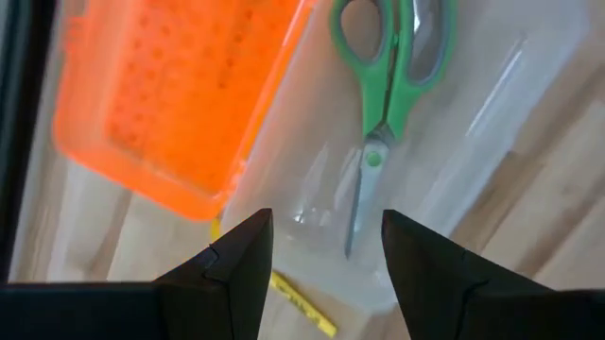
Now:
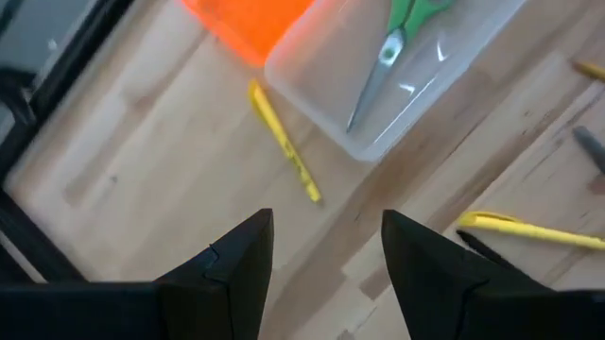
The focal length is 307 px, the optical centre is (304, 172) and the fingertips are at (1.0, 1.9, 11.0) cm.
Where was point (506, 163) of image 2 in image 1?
[550, 249]
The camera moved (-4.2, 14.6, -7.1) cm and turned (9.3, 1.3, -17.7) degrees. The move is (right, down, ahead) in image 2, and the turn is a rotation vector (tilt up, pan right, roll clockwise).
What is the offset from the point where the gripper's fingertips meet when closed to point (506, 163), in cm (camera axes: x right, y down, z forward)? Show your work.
In image 1: (550, 249)
Lens distortion: small
With the camera's turn undone = (550, 249) rotated by (-9.3, -1.3, 17.7) degrees = (512, 379)
Shift in y = 379 − 163 = 216 px
Pixels from centre = 379 − 172 = 207 px
Depth = (focal length × move down − pixels from centre × move ahead) / shift = (307 × 14.6 − 207 × (-7.1)) / 216 = (4482.2 − (-1469.7)) / 216 = 5951.9 / 216 = 27.6 cm
Right of the camera ≈ 18.4 cm
Down from the camera ≈ -0.8 cm
Offset = (right, down, depth) − fingertips = (18.4, -0.8, 27.6) − (1.0, 1.9, 11.0) = (17.4, -2.7, 16.6) cm
Between the fingers? no
